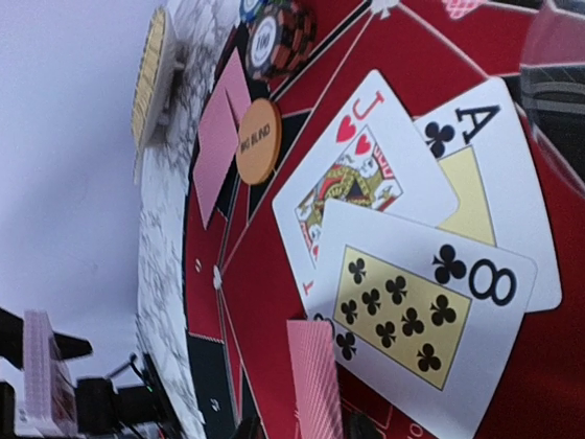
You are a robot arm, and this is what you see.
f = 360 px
If the orange round BIG BLIND disc is pushed straight away from the face-up card near 424,302, which way does the orange round BIG BLIND disc slide in the image, right or left? Left
Trading the positions of the face-up card near 424,302 and the orange round BIG BLIND disc, which of them, the face-up card near 424,302 or the orange round BIG BLIND disc, moves to the left? The face-up card
With equal real widths, which would appear narrower in the image: the face-up card near 424,302 or the orange round BIG BLIND disc? The orange round BIG BLIND disc
If a fog effect that thickens with distance were added to this image, which of the orange round BIG BLIND disc or the face-up card near 424,302 would look more washed out? The orange round BIG BLIND disc
